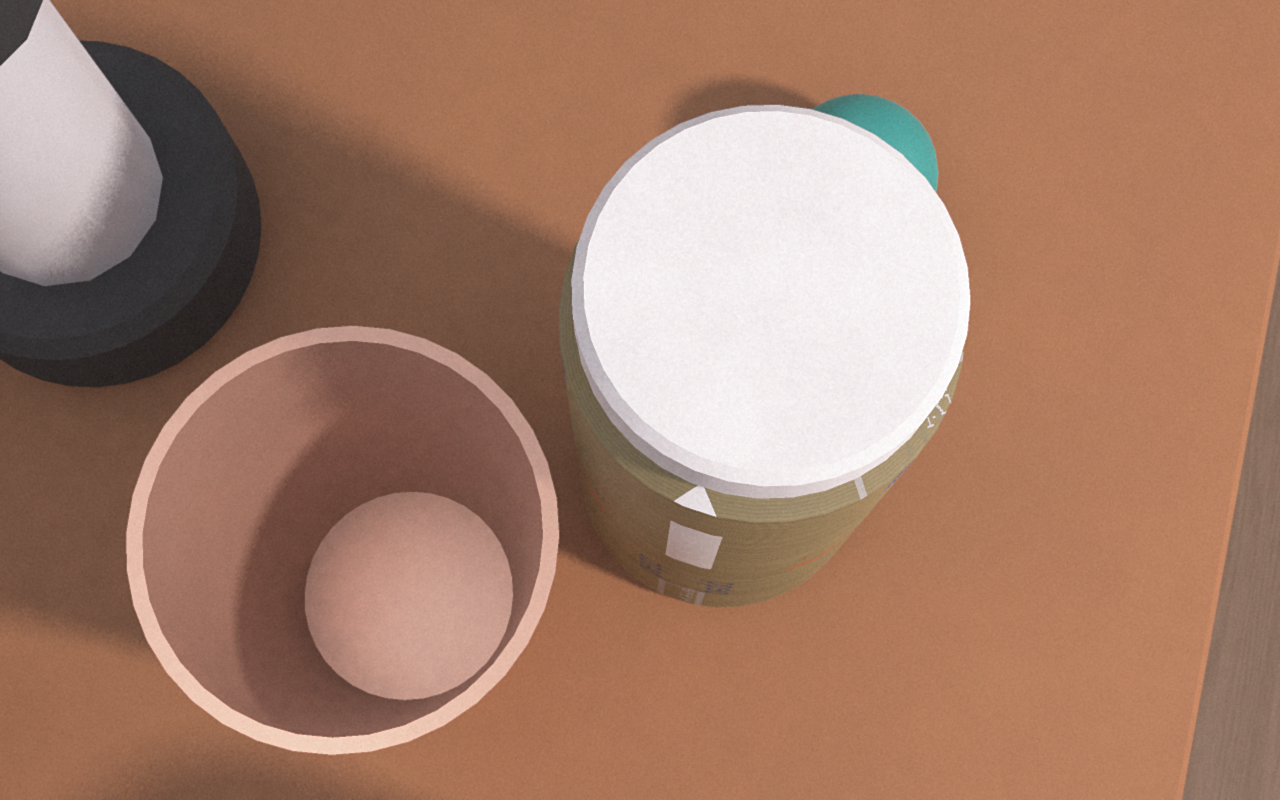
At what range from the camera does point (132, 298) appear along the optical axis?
0.387 m

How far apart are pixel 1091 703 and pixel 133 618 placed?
23.5 centimetres

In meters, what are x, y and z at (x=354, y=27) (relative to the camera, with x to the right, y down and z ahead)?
(-0.077, -0.100, 0.442)

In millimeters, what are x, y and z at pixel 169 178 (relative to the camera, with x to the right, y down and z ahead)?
(-113, -53, 394)

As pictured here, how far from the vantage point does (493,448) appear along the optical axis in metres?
0.342

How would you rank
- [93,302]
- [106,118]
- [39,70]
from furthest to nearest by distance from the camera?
[93,302], [106,118], [39,70]

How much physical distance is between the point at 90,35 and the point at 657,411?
255 mm

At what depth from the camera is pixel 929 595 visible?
0.407 metres

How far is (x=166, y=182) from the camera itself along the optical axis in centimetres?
39.4

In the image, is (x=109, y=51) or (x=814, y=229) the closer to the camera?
(x=814, y=229)

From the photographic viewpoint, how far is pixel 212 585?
1.121 ft

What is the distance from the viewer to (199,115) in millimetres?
398

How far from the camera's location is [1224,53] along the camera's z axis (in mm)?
442

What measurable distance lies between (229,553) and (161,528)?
0.119 feet

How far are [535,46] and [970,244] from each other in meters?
0.127

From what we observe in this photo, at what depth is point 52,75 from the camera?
32.1 centimetres

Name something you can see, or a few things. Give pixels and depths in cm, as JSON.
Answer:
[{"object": "jar", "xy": [756, 346], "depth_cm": 26.2}]

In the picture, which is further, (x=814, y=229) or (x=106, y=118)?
(x=106, y=118)
